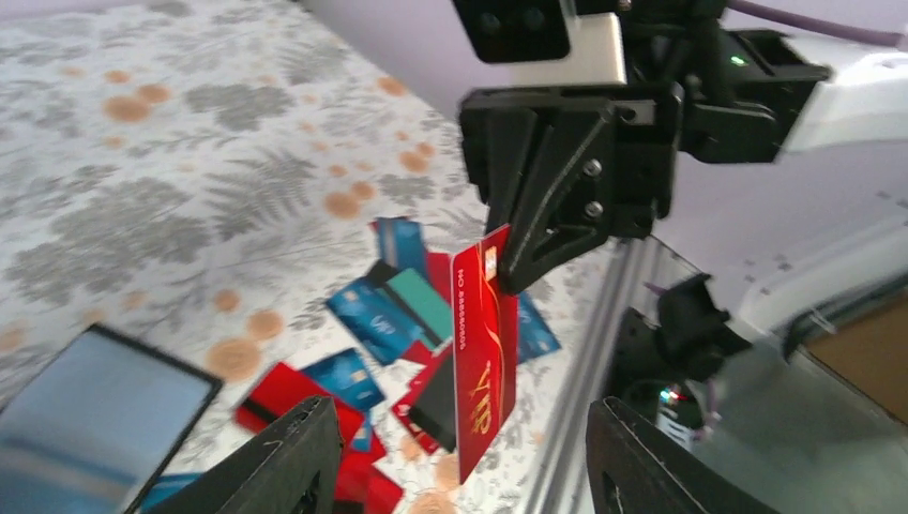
Should the gripper move to the right or to the left in order to pull away from the blue VIP card at (373, 318)?
right
Is the lateral offset of the red card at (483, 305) from the gripper's approach axis more than 0.029 m? (Y/N)
N
Depth from the camera, the blue VIP card at (373, 318) as reference: is the red card at (483, 305) closer or farther?
closer
